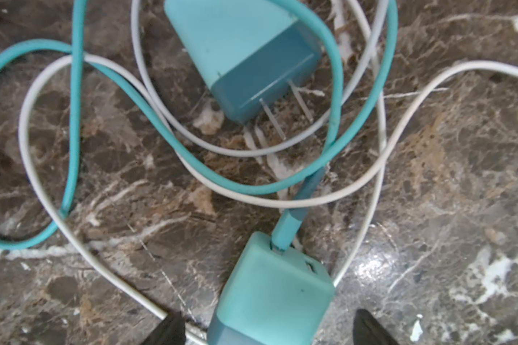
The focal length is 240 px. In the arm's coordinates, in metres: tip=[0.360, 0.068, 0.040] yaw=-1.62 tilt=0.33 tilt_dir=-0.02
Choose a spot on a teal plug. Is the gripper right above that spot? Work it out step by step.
Teal plug: at (277, 294)
Spot straight below the gripper: (269, 320)
Gap right in the picture ≈ 0.003 m
Gap up in the picture ≈ 0.010 m
Picture right, in the arm's axes = (cos(yaw), sin(yaw)) = (cos(-1.62), sin(-1.62)) = (-0.049, -0.999)
Picture up, in the arm's axes = (-sin(yaw), cos(yaw)) = (0.999, -0.049)
Move = gap right × picture right + gap up × picture up = 0.003 × (-0.049, -0.999) + 0.010 × (0.999, -0.049) = (0.010, -0.003) m
Goal = tip + move = (0.360, 0.068) + (0.010, -0.003) = (0.370, 0.065) m
Length of the move = √(0.010² + (-0.003)²) = 0.010 m
Lined up (within 0.02 m)? 0.010 < 0.02, so yes
